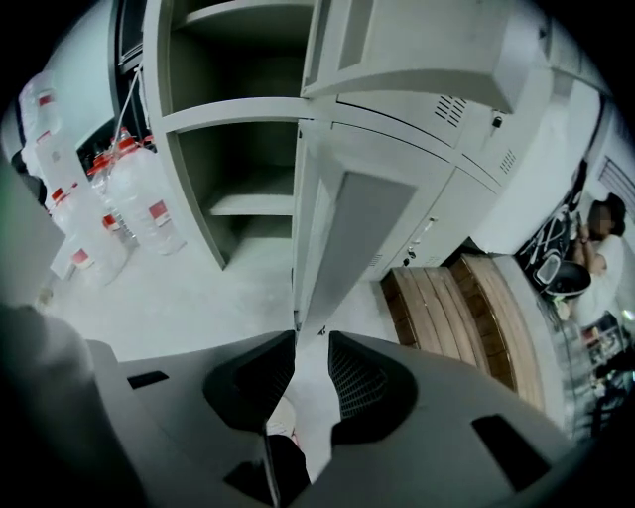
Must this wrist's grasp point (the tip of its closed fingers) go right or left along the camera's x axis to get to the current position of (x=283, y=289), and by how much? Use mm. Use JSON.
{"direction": "left", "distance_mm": 98}

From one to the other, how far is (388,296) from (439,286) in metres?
0.226

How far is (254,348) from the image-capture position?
0.226 feet

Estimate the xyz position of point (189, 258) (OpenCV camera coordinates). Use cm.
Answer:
(-54.4, 0.2, 55.2)

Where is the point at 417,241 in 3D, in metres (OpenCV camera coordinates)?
(0.336, -0.053, 0.428)

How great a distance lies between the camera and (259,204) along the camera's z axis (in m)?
0.384

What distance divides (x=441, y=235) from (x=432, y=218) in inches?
4.43

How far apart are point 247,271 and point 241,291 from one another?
0.079 metres

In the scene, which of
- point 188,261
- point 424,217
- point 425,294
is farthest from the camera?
point 188,261

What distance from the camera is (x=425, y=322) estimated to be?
1.351ft

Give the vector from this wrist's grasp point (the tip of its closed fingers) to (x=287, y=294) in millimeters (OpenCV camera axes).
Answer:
(-83, 74, 407)

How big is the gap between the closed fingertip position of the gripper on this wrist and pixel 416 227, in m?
0.433

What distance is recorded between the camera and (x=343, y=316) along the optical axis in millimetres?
504

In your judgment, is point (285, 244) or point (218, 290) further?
point (285, 244)

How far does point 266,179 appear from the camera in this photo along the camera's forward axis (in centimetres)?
47.9

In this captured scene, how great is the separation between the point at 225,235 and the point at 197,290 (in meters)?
0.236

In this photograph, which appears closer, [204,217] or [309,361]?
[204,217]

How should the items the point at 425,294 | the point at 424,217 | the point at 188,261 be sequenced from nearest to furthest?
1. the point at 424,217
2. the point at 425,294
3. the point at 188,261

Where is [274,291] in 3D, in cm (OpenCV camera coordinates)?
(-13.5, 11.7, 51.2)

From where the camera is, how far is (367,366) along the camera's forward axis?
0.061 meters

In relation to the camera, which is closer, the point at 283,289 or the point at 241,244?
the point at 283,289

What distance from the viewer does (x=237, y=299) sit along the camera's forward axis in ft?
1.569

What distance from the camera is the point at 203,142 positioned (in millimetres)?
290

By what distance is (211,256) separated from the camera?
1.427 ft

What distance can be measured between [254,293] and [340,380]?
0.471 metres

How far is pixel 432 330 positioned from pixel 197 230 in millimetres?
765

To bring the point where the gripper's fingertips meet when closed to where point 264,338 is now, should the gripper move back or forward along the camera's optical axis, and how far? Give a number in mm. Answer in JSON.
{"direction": "back", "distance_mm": 20}
